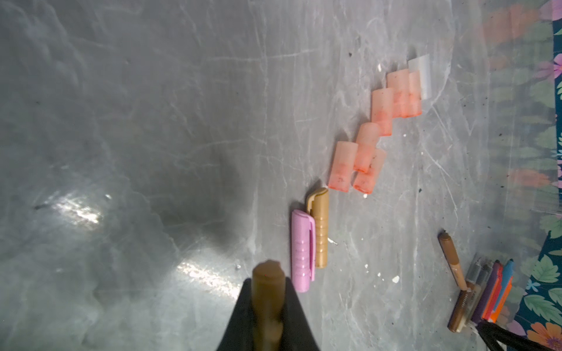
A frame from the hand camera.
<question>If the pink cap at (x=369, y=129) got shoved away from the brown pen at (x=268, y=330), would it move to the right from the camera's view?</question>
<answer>yes</answer>
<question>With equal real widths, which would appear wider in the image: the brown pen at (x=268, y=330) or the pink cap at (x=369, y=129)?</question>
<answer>the brown pen</answer>
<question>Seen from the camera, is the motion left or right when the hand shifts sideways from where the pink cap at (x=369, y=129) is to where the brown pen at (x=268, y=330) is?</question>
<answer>left</answer>
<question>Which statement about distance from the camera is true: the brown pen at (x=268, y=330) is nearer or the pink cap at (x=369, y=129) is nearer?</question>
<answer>the brown pen is nearer</answer>
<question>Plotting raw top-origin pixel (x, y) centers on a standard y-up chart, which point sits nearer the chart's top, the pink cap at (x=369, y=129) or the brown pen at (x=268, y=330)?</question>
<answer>the brown pen</answer>
